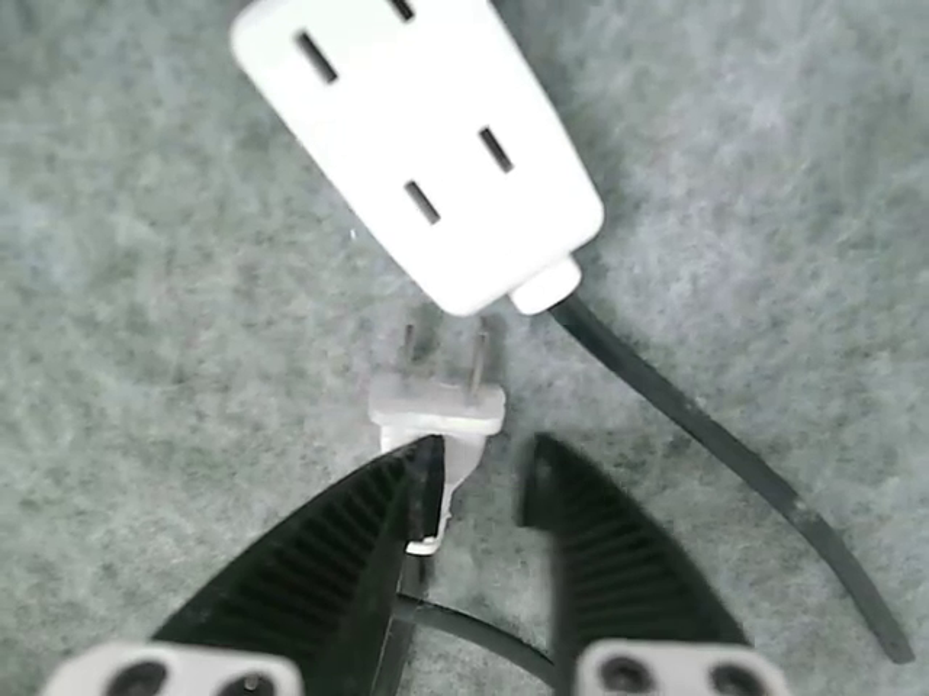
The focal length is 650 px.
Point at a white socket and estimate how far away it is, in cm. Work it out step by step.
Location: (423, 145)
Edge pixels: (345, 200), (524, 61)
Span in the image = √((524 − 345)² + (200 − 61)²) = 227 px
Actual span ≈ 2.8 cm
Depth = focal length × actual span ÷ span in the image = 650 × 2.8 ÷ 227 = 8.0 cm
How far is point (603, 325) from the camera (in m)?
0.111
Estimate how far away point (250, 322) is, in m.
0.113
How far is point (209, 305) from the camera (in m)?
0.112
